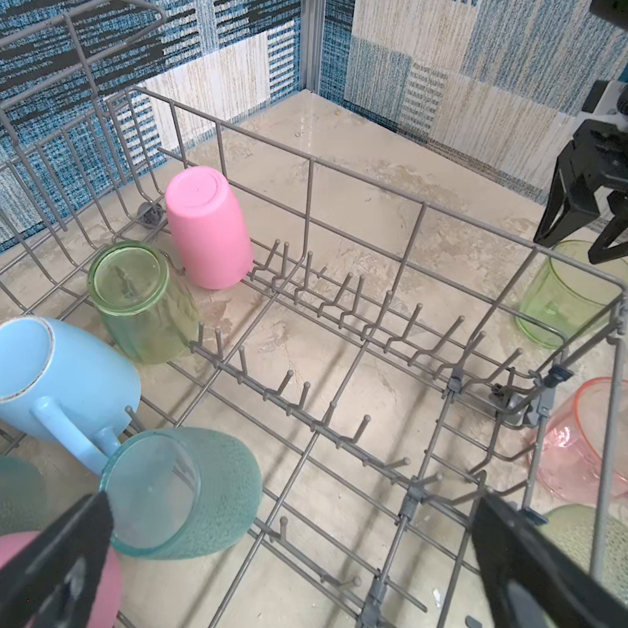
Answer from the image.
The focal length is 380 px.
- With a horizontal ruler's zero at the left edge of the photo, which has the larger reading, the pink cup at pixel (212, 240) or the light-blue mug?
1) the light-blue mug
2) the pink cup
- 2) the pink cup
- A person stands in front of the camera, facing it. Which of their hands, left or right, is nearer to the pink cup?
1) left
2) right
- 2) right
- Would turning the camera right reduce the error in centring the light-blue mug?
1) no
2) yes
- 1) no
